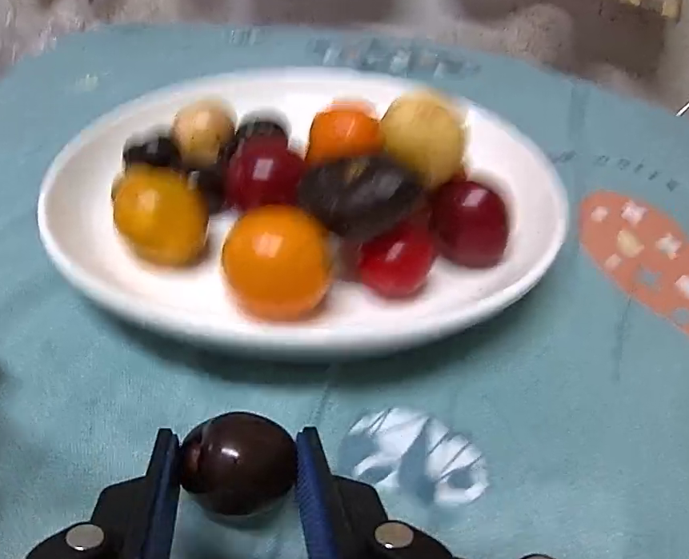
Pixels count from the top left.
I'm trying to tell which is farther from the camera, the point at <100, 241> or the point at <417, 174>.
The point at <100, 241>.

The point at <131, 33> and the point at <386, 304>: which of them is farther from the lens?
The point at <131, 33>.

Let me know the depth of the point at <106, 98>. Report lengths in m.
0.367 m.

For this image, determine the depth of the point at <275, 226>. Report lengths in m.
0.168 m.

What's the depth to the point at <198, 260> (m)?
0.209 m.

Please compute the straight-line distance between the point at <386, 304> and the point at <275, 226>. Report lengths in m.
0.055 m.

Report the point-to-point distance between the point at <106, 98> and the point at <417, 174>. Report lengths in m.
0.320 m.

